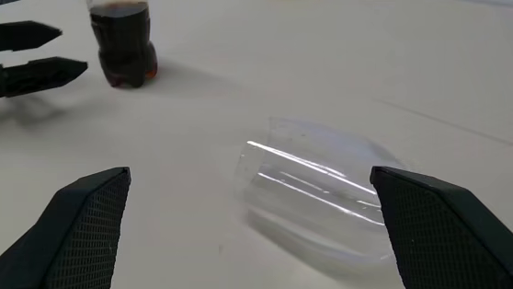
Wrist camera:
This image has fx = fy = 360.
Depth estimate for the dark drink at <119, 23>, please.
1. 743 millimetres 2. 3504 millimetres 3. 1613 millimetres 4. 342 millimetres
4. 342 millimetres
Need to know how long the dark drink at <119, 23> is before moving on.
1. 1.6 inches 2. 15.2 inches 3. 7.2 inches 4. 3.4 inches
4. 3.4 inches
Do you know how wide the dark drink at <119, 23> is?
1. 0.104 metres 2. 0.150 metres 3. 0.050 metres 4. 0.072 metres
3. 0.050 metres
